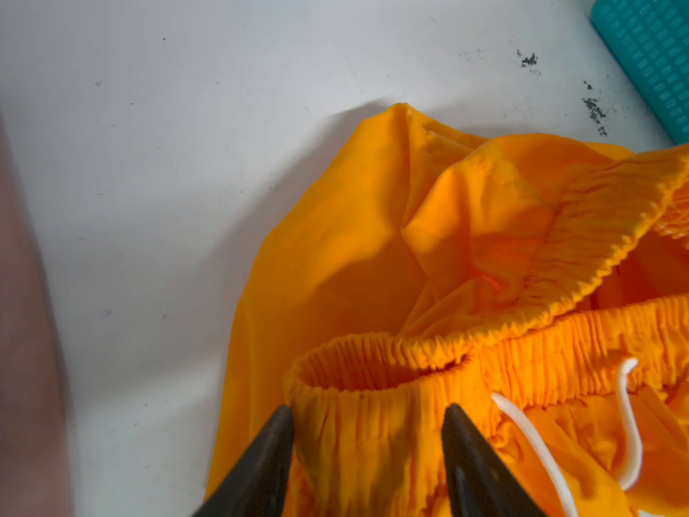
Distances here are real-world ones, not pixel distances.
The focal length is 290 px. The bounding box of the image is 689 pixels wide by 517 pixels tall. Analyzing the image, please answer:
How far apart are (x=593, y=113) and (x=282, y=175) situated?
0.34m

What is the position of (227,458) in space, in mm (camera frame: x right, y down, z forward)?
(-60, 96, 156)

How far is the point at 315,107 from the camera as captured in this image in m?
0.23

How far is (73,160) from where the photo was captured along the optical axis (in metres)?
0.19

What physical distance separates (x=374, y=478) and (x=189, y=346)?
12.9 centimetres

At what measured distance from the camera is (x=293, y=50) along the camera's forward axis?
23.7 cm

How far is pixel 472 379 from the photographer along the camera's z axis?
11.9 cm

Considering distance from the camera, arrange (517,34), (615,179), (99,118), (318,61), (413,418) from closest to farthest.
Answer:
(413,418) → (615,179) → (99,118) → (318,61) → (517,34)

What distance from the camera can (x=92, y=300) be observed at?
17.3 cm

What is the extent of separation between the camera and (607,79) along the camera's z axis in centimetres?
31.5

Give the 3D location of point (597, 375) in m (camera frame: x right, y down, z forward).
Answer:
(0.121, 0.052, 0.131)

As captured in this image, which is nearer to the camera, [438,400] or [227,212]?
[438,400]

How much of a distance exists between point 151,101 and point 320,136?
114 mm

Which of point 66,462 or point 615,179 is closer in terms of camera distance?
point 615,179

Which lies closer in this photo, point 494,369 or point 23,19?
point 494,369

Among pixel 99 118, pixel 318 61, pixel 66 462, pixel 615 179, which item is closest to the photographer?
pixel 615 179

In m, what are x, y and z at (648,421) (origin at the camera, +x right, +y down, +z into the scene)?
(0.140, 0.070, 0.124)

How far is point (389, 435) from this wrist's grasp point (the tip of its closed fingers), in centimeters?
1.1

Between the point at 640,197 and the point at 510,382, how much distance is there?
0.304 feet

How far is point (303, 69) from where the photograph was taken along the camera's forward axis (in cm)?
23.5

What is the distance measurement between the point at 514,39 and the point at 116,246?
1.318 ft

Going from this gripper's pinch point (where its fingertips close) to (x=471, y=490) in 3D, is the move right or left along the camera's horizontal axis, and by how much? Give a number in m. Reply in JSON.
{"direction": "right", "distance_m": 0.025}

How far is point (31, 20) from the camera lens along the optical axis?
0.669 ft

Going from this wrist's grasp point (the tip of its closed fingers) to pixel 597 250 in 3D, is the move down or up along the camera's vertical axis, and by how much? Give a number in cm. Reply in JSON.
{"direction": "up", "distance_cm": 5.2}

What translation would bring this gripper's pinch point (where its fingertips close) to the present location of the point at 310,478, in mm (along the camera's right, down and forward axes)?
(-17, 16, -1)

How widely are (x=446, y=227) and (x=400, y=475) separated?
4.26 inches

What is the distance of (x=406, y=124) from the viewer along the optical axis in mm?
204
